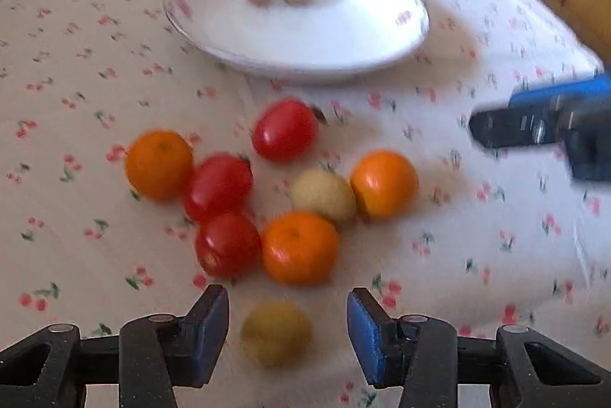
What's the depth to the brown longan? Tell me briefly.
173 mm.
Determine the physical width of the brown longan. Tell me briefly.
I'd say 28 mm.
